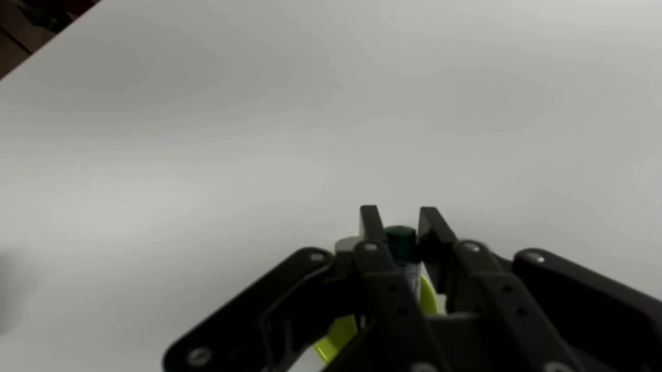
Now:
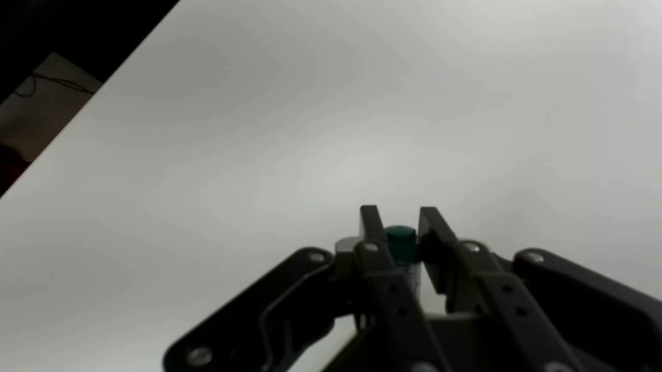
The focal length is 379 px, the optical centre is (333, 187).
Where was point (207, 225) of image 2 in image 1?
[243, 111]
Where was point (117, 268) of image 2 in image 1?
[157, 126]
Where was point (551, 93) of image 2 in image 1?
[601, 82]
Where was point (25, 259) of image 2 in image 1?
[78, 93]
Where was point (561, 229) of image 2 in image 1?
[555, 209]
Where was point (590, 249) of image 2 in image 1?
[572, 234]
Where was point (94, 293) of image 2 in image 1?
[134, 141]
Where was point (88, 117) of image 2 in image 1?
out of view
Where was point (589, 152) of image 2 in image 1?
[611, 149]
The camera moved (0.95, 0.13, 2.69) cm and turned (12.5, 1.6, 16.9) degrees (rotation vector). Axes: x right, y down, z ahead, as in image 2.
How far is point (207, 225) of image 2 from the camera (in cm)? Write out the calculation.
Match in image 1: (243, 111)
Lens distortion: small
With the camera's turn undone = (243, 111) rotated by (-12.5, -1.6, -16.9) degrees = (227, 224)
Parallax in x = 227 − 207 = 20 px
Pixels from centre = 227 − 333 = -106 px
Depth = (focal length × move right − pixels from centre × move ahead) / parallax = (379 × 0.95 − (-106) × 2.69) / 20 = (360.05 − (-285.14)) / 20 = 645.19 / 20 = 32.3 cm
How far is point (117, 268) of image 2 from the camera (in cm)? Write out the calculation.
Match in image 1: (157, 126)
Lens distortion: small
With the camera's turn undone = (157, 126) rotated by (-12.5, -1.6, -16.9) degrees = (145, 264)
Parallax in x = 145 − 117 = 28 px
Pixels from centre = 145 − 333 = -188 px
Depth = (focal length × move right − pixels from centre × move ahead) / parallax = (379 × 0.95 − (-188) × 2.69) / 28 = (360.05 − (-505.72)) / 28 = 865.77 / 28 = 30.9 cm
